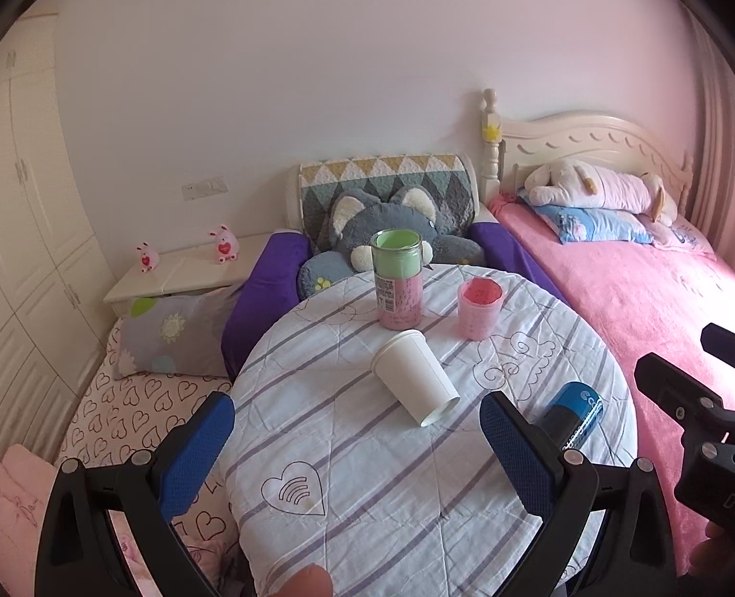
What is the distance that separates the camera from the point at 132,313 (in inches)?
39.41

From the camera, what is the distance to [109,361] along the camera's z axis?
3.252ft

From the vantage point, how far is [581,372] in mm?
329

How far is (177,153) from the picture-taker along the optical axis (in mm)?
1102

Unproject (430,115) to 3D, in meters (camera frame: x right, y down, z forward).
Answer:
(0.272, -0.775, 1.070)

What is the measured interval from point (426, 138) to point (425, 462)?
122.8 cm

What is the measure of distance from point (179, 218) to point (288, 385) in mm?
1383

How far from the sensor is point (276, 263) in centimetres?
92.8

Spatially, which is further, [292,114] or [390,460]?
[292,114]

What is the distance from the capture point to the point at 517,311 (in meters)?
0.442

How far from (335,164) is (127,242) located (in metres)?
1.350

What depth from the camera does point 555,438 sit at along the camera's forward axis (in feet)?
0.699

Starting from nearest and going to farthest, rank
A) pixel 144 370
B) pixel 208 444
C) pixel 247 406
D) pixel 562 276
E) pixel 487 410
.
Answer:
pixel 208 444
pixel 487 410
pixel 247 406
pixel 562 276
pixel 144 370

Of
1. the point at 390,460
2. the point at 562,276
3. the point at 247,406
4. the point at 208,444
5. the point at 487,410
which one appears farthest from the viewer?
the point at 562,276

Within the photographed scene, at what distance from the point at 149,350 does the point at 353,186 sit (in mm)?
1015

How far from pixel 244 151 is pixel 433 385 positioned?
129.0 cm

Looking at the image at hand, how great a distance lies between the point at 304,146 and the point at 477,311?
1.107 m

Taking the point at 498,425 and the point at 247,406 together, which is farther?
the point at 247,406

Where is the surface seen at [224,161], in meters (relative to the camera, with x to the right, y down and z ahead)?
(-0.652, -0.642, 1.157)

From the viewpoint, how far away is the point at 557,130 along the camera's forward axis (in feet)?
3.312

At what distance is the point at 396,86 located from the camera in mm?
999

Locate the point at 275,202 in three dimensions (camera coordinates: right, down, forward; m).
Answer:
(-0.425, -0.448, 1.287)

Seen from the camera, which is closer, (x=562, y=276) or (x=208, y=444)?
(x=208, y=444)
